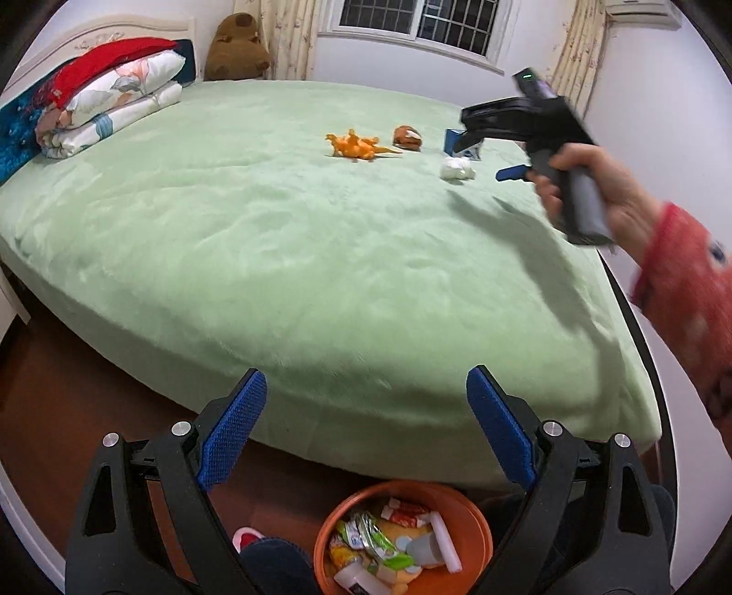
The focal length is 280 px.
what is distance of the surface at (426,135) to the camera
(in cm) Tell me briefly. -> Depth: 58.9 cm.
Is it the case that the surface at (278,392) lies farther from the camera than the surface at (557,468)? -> Yes.
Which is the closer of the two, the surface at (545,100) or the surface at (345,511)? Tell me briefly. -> The surface at (545,100), I think.
